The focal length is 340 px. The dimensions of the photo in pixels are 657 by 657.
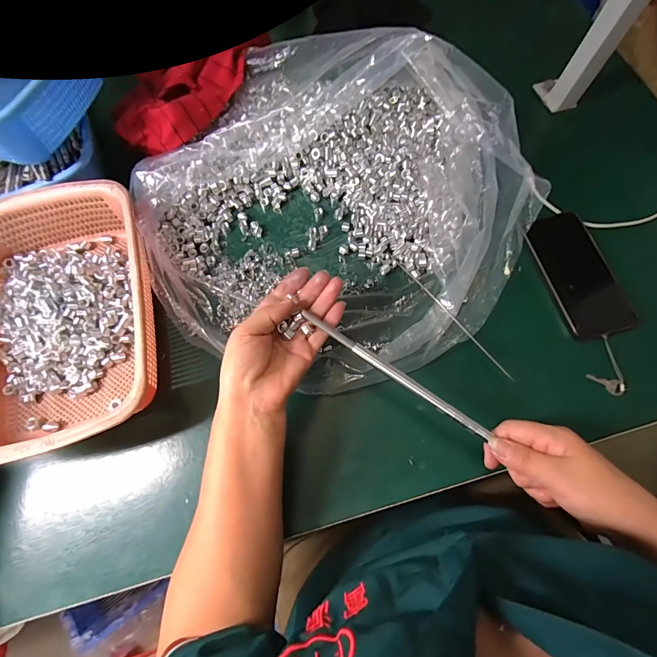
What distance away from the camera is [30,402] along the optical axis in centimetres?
38.3

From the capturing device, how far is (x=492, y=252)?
41.0cm

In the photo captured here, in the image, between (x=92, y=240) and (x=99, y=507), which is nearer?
(x=99, y=507)

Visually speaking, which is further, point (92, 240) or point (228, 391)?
point (92, 240)

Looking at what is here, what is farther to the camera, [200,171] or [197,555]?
[200,171]

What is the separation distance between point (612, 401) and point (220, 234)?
50.4cm

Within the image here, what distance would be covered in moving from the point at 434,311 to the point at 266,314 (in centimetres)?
20.5

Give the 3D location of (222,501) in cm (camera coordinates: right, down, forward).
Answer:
(-8.8, 14.4, 28.5)

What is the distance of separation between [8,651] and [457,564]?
1.335 m

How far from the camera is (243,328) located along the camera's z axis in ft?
1.004

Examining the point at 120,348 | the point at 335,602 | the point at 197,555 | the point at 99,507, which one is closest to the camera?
the point at 335,602

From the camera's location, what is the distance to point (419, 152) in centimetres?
45.0

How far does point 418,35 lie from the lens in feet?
1.132

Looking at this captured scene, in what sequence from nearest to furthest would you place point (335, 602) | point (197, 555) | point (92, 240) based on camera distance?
point (335, 602) < point (197, 555) < point (92, 240)

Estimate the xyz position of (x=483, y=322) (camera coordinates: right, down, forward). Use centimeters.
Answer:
(17.5, -0.7, 38.7)

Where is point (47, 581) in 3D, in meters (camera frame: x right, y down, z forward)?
(-0.273, 0.246, 0.334)

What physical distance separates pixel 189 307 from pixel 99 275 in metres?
0.119

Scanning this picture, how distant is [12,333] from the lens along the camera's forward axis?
388mm

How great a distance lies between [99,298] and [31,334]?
0.259 feet

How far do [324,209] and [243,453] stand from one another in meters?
0.326

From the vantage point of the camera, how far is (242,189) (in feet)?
1.538

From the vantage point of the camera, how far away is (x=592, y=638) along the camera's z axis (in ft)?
0.499

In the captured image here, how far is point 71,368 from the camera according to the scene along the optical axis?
39.0 cm
